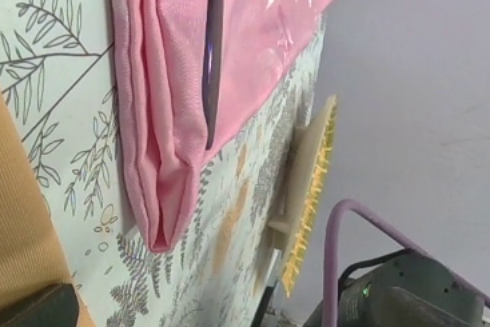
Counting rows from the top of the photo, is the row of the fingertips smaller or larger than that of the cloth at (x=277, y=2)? The row number is larger for the fingertips.
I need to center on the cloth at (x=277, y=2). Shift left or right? Right, as far as I can tell.
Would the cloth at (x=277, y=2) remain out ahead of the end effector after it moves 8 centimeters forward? Yes
